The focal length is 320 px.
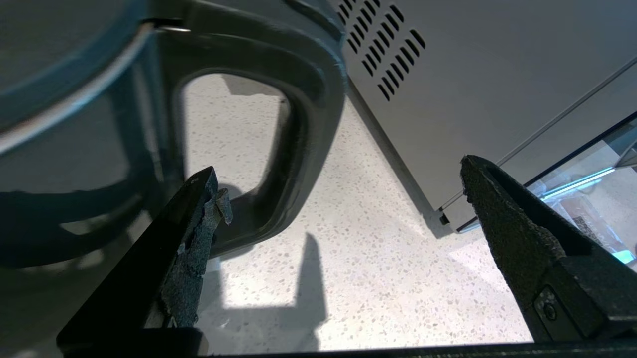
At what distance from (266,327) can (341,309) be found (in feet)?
0.206

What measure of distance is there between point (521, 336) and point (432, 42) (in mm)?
291

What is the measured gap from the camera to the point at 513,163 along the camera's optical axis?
25.0 cm

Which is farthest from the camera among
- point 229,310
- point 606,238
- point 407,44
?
point 606,238

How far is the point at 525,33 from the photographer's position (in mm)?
221

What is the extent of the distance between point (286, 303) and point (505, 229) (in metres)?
0.192

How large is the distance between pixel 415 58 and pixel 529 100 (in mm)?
111

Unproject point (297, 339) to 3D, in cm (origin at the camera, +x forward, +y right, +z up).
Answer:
(23.6, -1.7, -11.9)

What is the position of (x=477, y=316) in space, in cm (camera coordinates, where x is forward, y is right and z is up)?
(30.4, 14.9, -13.1)

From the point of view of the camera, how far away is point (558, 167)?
0.736 feet

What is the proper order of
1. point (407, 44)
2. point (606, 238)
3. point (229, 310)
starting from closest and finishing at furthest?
point (229, 310) → point (407, 44) → point (606, 238)

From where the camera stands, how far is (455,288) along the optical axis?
0.314 meters

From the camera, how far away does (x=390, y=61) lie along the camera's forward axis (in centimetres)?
33.0

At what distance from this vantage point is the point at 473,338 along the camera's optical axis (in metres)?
0.289

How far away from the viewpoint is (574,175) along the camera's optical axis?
414 millimetres

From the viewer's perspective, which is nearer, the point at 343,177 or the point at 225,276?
the point at 225,276

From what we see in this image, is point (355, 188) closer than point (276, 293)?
No

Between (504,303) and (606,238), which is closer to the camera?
(504,303)

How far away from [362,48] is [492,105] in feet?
0.544

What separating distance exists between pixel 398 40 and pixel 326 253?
218 mm

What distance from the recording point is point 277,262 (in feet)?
0.857

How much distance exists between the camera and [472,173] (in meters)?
0.112

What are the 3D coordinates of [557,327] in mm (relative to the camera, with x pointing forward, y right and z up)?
(73, 54, -34)
